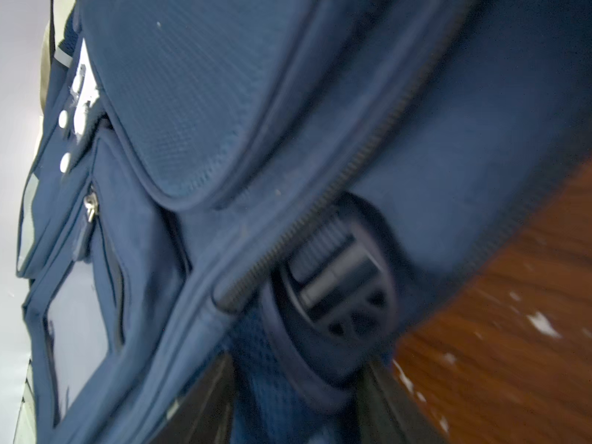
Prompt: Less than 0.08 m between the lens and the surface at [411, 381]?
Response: no

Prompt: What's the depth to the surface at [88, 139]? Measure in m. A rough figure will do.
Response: 0.15 m

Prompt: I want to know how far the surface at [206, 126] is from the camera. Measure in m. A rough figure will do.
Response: 0.08 m

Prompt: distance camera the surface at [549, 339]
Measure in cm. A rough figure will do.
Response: 10 cm

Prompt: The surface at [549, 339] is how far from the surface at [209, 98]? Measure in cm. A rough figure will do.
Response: 15 cm

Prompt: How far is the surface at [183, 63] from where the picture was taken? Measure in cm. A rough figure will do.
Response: 8 cm

